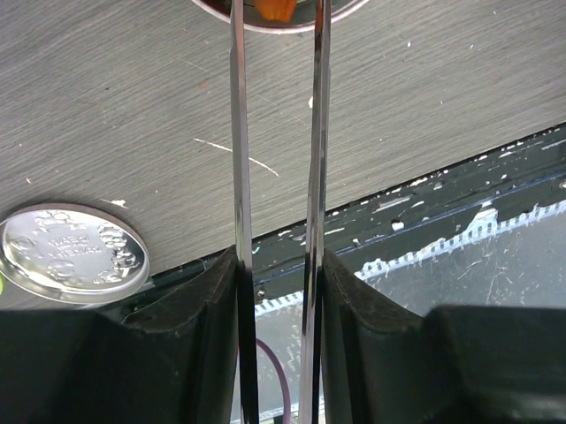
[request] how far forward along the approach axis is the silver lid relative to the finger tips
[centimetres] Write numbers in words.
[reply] Ten centimetres.
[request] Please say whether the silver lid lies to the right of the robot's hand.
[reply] No.
